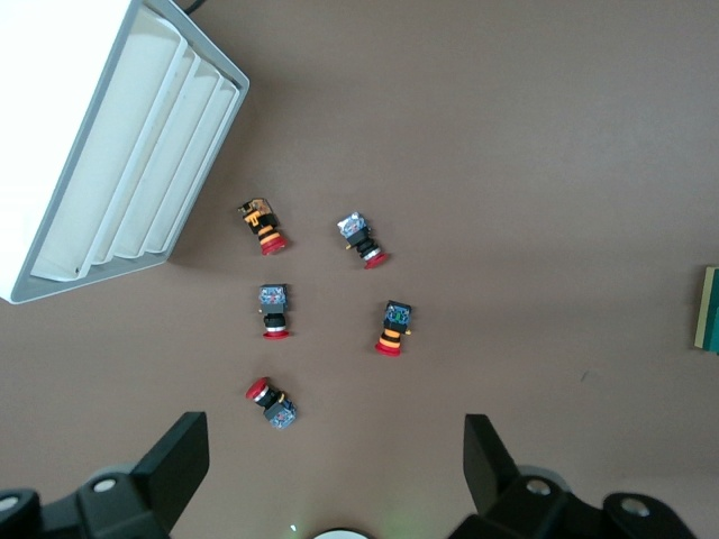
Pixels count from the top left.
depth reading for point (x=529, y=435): 67.3 cm
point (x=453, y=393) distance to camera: 66.4 cm
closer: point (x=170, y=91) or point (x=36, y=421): point (x=170, y=91)
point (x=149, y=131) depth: 42.0 cm
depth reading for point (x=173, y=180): 54.1 cm
